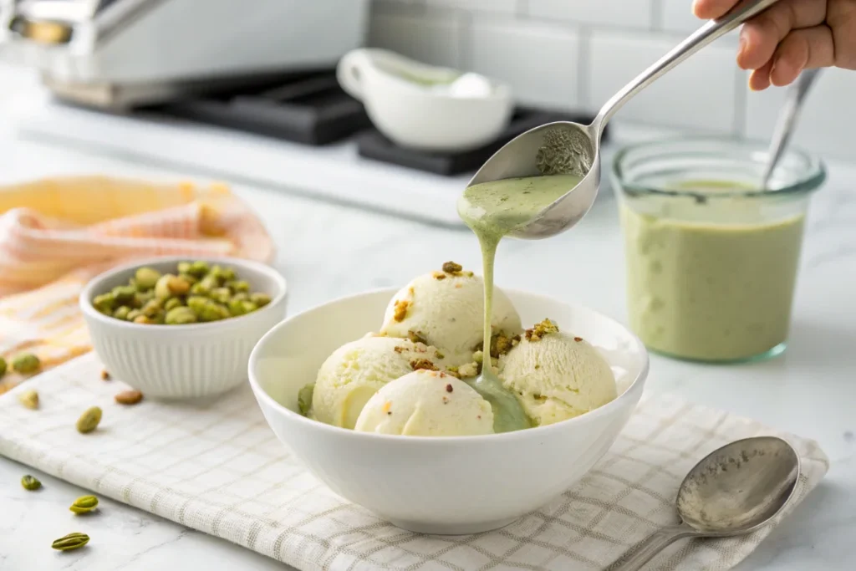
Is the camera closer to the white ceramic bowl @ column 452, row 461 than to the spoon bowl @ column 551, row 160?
yes

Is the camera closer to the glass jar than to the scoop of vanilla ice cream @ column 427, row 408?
no

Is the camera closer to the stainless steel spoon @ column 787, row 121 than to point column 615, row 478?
no

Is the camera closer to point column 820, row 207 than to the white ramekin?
no

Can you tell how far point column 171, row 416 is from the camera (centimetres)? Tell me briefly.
About 67.7 cm from the camera.

